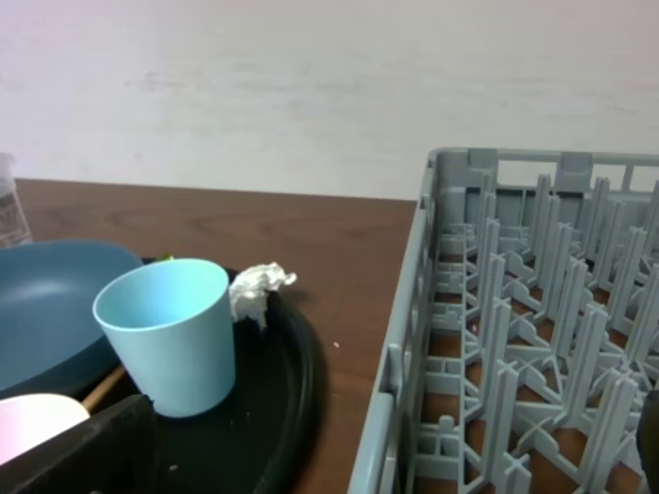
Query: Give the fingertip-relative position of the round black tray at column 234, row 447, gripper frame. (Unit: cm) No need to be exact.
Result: left by 10 cm; down by 15 cm; forward by 14 cm
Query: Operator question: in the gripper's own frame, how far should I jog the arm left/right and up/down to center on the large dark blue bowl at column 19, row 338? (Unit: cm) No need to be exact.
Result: left by 30 cm; down by 14 cm
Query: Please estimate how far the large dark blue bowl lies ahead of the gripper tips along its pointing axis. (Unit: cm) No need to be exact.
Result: 24 cm
